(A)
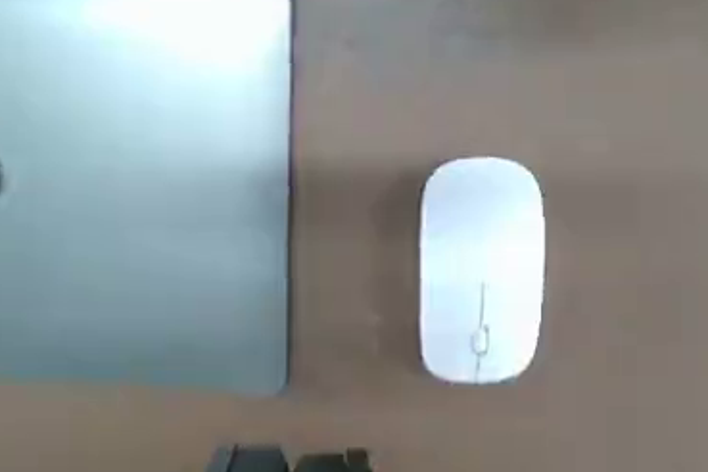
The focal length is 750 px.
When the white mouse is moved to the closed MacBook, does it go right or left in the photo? left
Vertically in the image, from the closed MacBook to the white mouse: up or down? down
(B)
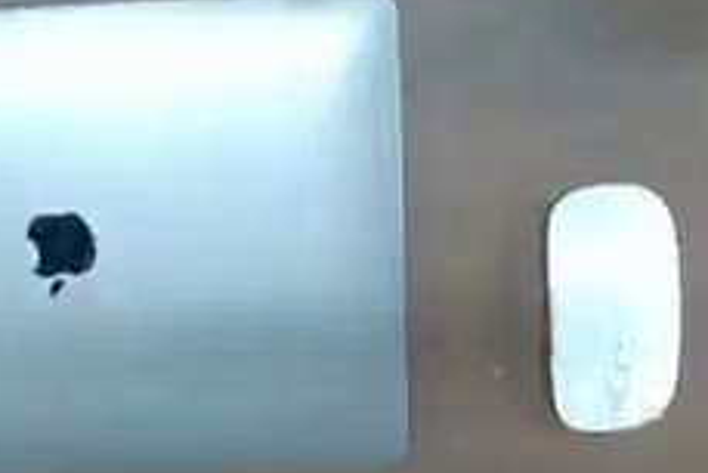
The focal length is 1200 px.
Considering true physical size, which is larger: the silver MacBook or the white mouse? the silver MacBook
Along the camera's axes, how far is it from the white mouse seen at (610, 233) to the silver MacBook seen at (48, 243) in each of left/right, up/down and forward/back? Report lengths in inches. left: 9.9 inches; down: 0.1 inches; forward: 0.3 inches
